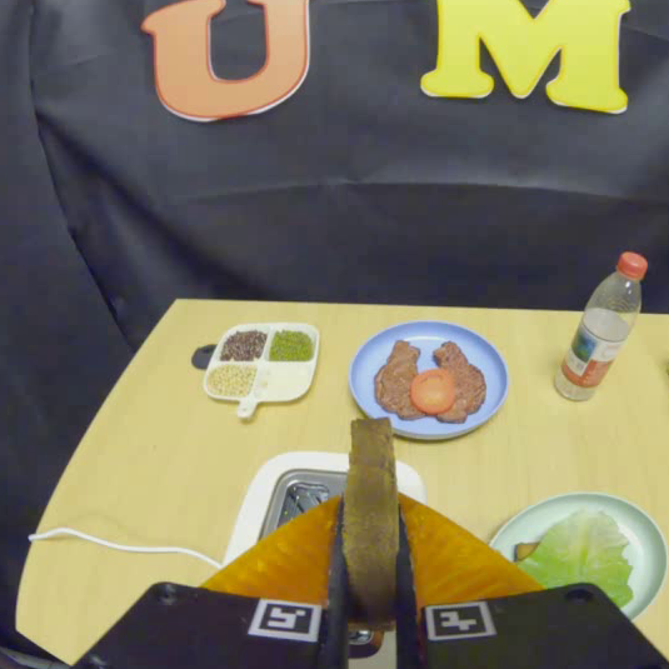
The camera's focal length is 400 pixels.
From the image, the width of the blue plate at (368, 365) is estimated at 0.20m.
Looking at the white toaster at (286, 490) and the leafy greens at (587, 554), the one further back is the leafy greens.
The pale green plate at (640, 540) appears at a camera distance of 0.29m.
